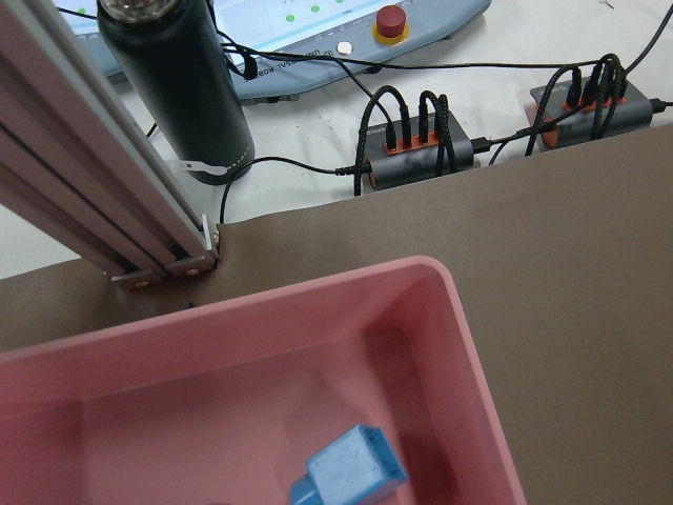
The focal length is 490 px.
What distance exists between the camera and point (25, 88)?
16.1 cm

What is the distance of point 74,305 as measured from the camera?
323 millimetres

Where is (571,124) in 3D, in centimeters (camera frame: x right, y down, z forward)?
(21.5, -11.6, 44.6)

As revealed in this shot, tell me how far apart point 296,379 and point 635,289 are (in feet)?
0.743

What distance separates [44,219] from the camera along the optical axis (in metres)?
0.228

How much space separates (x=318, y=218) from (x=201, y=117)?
0.133 meters

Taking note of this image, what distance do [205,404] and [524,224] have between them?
240mm

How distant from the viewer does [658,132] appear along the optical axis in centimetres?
35.6

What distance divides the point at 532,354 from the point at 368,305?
119 mm

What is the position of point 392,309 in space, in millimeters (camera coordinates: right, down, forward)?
(31, 34, 277)

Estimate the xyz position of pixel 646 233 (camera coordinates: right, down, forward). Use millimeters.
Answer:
(209, -12, 328)

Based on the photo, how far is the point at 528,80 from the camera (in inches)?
20.02

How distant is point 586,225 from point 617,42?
12.27 inches

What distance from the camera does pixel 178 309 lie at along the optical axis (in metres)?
0.319

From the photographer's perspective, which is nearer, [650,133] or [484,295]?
[484,295]

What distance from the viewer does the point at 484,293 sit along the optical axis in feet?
1.043

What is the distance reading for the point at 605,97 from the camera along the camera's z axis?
1.345 feet

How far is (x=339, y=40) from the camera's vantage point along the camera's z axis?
0.495 meters

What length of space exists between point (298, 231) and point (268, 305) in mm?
119

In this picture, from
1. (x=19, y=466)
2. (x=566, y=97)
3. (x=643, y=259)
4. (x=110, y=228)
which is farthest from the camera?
(x=566, y=97)

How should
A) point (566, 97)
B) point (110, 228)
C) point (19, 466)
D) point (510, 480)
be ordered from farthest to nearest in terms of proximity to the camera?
point (566, 97), point (19, 466), point (110, 228), point (510, 480)

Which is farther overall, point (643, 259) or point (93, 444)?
point (643, 259)
